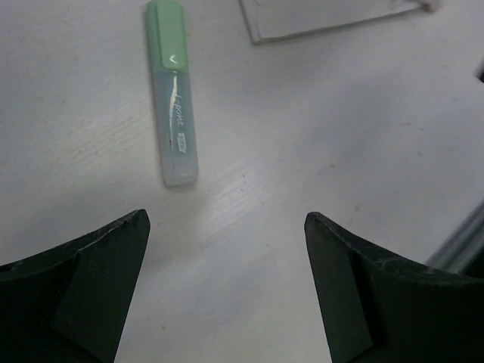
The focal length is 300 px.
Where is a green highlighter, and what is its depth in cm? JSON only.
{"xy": [165, 22], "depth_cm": 18.7}
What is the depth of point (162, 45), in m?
0.186
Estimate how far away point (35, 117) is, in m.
0.171
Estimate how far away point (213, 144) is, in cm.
21.7
